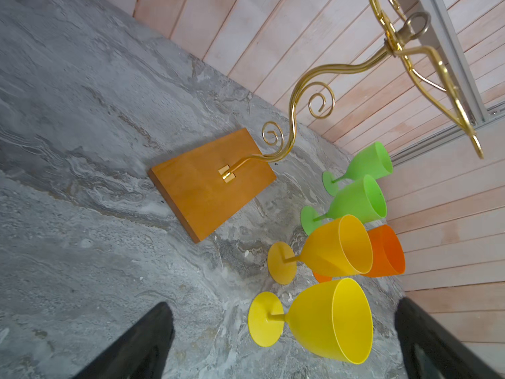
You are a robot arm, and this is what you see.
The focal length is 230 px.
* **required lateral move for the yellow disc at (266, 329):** Left
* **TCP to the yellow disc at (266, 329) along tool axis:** 159 millimeters
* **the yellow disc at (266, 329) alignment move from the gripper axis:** Left: 28 millimeters, then down: 269 millimeters
